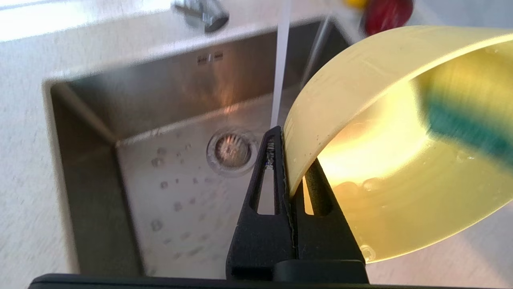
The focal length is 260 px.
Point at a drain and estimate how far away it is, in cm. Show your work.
Pixel: (232, 143)
Edge pixels: (230, 176), (232, 127)
Apparent size = √((232 - 230)² + (176 - 127)²) = 49 px
Physical size ≈ 11.9 cm
Depth = focal length · physical size / apparent size = 260 · 11.9 / 49 = 63.1 cm
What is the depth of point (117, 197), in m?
0.47
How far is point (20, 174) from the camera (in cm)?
33.2
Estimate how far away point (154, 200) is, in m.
0.54
